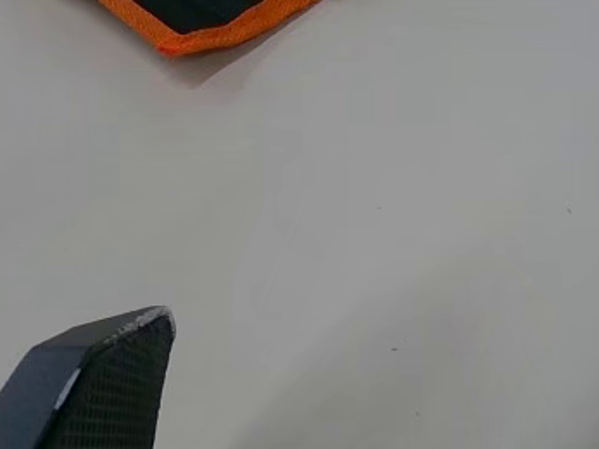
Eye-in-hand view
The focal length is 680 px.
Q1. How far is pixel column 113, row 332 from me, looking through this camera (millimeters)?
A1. Roughly 82 mm.

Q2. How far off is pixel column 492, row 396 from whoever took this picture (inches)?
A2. It's roughly 5.5 in from the lens.

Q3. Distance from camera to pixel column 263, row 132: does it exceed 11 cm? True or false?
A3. True.

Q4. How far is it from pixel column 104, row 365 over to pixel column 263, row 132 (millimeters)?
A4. That's roughly 133 mm.

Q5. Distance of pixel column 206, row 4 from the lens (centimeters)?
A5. Pixel column 206, row 4 sits about 22.6 cm away.

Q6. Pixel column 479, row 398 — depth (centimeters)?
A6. Roughly 13.9 cm.

